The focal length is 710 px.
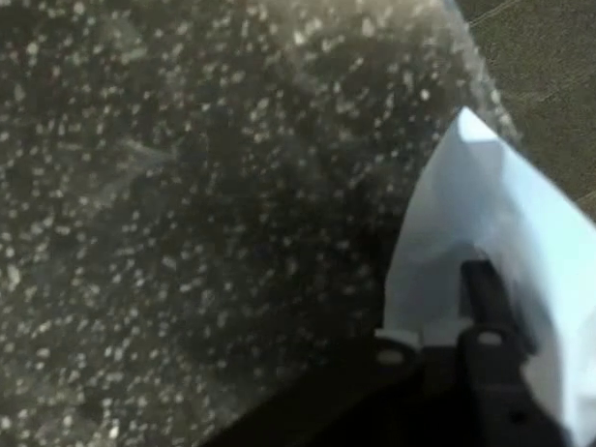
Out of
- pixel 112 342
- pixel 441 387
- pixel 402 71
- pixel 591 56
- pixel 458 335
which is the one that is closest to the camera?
pixel 441 387

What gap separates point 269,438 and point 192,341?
0.09 metres

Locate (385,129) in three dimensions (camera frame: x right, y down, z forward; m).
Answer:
(0.021, -0.022, 0.166)

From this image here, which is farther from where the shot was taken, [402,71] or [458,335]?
[402,71]

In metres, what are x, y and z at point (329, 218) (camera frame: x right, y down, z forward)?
(0.008, -0.001, 0.172)

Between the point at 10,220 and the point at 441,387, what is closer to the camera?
the point at 441,387

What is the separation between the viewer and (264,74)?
16.5 cm

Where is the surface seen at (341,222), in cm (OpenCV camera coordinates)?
(1.1, 0.0, 17.2)

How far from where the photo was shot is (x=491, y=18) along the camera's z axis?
0.98 meters

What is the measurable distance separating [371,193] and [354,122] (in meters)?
0.02

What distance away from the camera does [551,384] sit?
0.378 ft

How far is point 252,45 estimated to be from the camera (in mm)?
164

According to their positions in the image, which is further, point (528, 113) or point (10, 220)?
point (528, 113)

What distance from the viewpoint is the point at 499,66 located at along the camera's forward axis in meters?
0.99

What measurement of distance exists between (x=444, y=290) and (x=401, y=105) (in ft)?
0.14

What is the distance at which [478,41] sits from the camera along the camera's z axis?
0.98m

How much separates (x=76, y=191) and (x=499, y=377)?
112 mm

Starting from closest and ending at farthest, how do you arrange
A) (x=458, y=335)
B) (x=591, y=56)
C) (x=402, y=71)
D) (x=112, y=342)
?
1. (x=458, y=335)
2. (x=402, y=71)
3. (x=112, y=342)
4. (x=591, y=56)

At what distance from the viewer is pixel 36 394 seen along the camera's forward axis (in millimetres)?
188

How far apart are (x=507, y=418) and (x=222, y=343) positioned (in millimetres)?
99

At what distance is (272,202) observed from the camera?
0.565 ft

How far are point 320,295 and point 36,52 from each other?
86mm

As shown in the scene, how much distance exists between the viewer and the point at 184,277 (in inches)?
7.02
